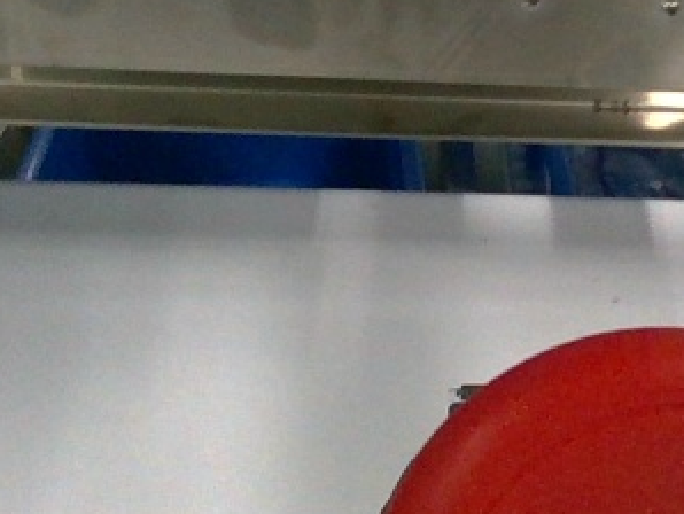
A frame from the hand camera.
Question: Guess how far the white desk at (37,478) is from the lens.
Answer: 16.2 inches from the camera.

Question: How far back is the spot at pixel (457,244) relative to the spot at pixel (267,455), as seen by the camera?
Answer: About 2.8 inches further away.

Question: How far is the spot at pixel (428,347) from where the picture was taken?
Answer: The camera is 17.5 inches from the spot at pixel (428,347).

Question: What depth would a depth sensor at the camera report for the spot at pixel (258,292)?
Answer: 18.4 inches or so.

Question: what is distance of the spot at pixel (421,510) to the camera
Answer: The depth is 2.5 inches.

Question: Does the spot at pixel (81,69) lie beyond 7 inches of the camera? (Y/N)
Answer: Y.

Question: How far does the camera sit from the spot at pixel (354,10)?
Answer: It's 14.4 inches away.

